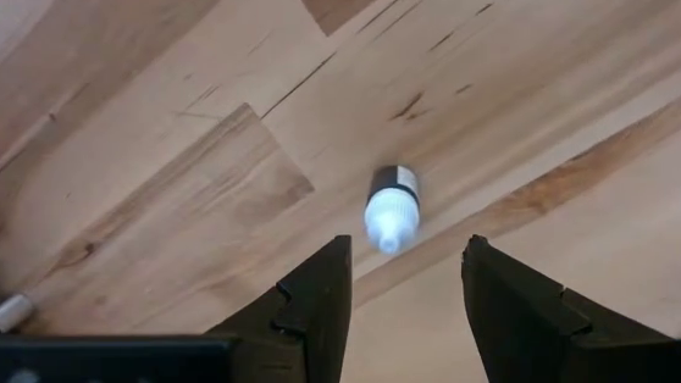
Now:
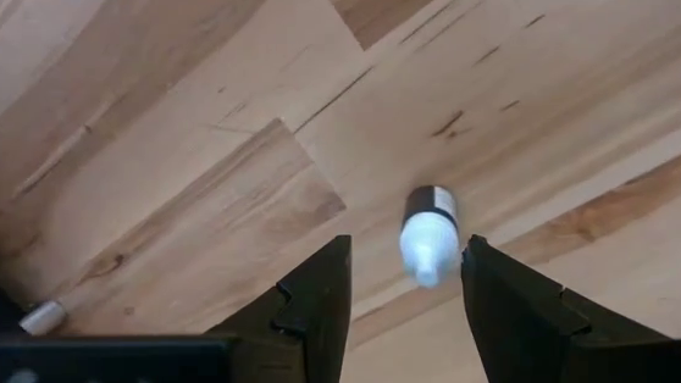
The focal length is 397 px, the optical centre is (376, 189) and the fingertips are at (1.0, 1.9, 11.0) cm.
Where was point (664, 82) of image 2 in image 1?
[601, 65]
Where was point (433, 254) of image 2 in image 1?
[395, 227]
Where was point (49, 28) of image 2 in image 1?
[7, 14]
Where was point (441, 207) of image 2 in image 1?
[403, 184]
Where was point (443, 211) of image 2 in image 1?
[405, 187]
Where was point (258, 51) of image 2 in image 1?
[223, 38]
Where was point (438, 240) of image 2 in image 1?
[400, 213]
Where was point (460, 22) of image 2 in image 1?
[416, 10]
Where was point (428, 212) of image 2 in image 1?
[391, 188]
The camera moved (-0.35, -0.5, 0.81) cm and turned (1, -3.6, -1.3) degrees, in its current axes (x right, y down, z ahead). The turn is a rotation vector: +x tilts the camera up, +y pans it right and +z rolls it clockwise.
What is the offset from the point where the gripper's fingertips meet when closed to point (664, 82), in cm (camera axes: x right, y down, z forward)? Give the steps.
In image 1: (601, 65)
Lens distortion: small
Without the rotation = (601, 65) rotated by (-1, 3.6, 1.3) degrees = (637, 73)
Parallax in x = 637 - 664 = -27 px
Pixels from centre = 637 - 376 = 261 px
Depth = (focal length * move right - pixels from centre * move ahead) / parallax = (397 * (-0.35) - 261 * 0.81) / (-27) = (-138.95 - 211.41) / (-27) = -350.36 / (-27) = 13.0 cm
Right of the camera ≈ 9.6 cm
Down from the camera ≈ -3.6 cm
From the fingertips = (right, down, depth) - fingertips = (9.6, -3.6, 13.0) - (1.0, 1.9, 11.0) = (8.6, -5.5, 2.0) cm
Is that point where the fingertips would close? no
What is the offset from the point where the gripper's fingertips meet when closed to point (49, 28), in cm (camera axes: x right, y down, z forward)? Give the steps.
In image 1: (7, 14)
Lens distortion: small
Without the rotation = (7, 14) rotated by (-1, 3.6, 1.3) degrees = (57, 24)
Parallax in x = 57 - 49 = 8 px, too small to triangulate
Estimated depth ≈ 15.1 cm
Right of the camera ≈ -12.6 cm
Down from the camera ≈ -6.2 cm
From the fingertips = (right, down, depth) - fingertips = (-12.6, -6.2, 15.1) - (1.0, 1.9, 11.0) = (-13.6, -8.1, 4.1) cm
Is that point where the fingertips would close? no
